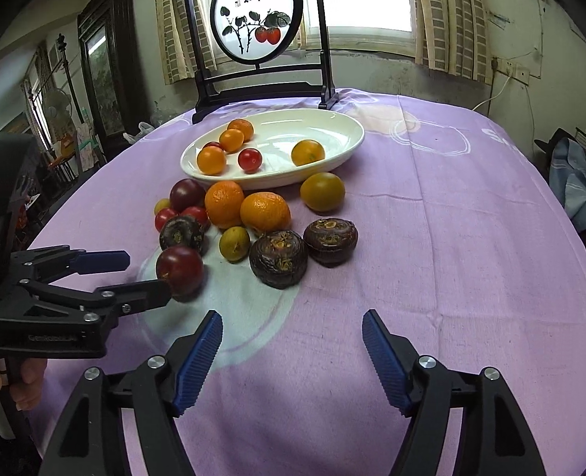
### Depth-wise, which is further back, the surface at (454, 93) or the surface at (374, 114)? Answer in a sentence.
When the surface at (454, 93) and the surface at (374, 114) are compared by camera distance, the farther is the surface at (454, 93).

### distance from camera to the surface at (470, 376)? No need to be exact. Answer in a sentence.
In this image, the depth of the surface at (470, 376) is roughly 6 centimetres.

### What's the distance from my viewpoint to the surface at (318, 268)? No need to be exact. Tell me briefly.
The depth of the surface at (318, 268) is 18 centimetres.

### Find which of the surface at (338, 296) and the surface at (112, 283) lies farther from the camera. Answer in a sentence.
Depth comparison of the surface at (338, 296) and the surface at (112, 283): the farther is the surface at (112, 283).

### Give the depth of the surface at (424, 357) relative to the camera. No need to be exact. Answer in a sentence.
The distance between the lens and the surface at (424, 357) is 7 centimetres.

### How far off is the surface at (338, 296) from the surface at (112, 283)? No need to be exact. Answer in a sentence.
From the surface at (112, 283) to the surface at (338, 296) it is 22 centimetres.

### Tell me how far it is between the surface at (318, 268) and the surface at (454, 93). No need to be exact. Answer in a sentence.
The real-world distance between the surface at (318, 268) and the surface at (454, 93) is approximately 114 centimetres.

